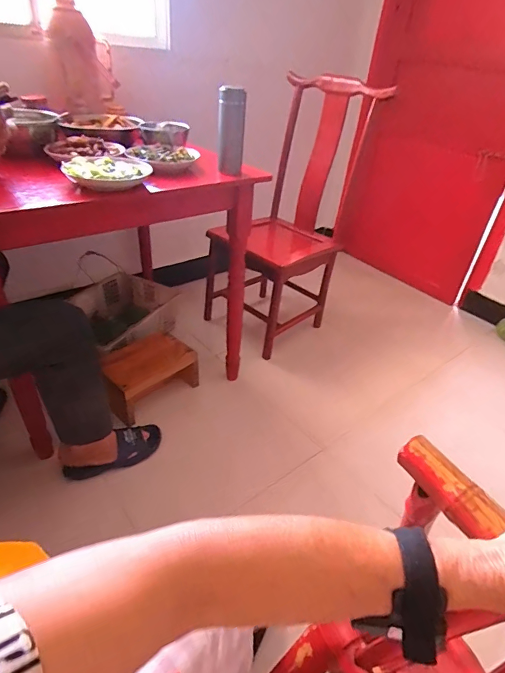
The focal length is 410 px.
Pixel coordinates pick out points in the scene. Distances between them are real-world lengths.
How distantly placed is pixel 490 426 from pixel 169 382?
121.8 cm

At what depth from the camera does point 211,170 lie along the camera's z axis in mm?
1064

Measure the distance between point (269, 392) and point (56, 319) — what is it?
0.840 meters

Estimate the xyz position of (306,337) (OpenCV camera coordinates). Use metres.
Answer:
(0.244, 0.006, 1.838)

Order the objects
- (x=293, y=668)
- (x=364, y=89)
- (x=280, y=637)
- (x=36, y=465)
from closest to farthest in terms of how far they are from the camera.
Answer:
(x=293, y=668) < (x=280, y=637) < (x=36, y=465) < (x=364, y=89)

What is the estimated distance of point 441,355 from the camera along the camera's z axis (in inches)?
71.58

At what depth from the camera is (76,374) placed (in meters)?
0.952

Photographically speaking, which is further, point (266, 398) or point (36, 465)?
point (266, 398)

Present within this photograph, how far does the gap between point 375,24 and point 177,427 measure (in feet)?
7.835

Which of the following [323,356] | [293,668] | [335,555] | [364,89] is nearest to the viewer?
[335,555]

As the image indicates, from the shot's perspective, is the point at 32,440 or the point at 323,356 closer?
the point at 32,440

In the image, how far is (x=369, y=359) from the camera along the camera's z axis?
5.931ft

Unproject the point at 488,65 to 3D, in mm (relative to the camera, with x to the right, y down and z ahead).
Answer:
(1004, -1153, 1744)

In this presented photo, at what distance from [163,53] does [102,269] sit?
0.771 meters

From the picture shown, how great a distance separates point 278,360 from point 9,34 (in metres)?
1.340

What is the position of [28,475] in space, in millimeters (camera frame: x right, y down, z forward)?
(-671, 418, 1232)

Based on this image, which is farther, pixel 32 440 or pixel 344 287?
pixel 344 287

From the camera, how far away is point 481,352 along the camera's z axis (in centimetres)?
182.0

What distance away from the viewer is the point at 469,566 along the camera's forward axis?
0.929ft

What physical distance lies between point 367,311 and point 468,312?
2.072ft

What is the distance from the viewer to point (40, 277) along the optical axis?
1.525m

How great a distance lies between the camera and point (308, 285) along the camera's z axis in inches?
66.08

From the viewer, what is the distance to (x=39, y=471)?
1227 millimetres
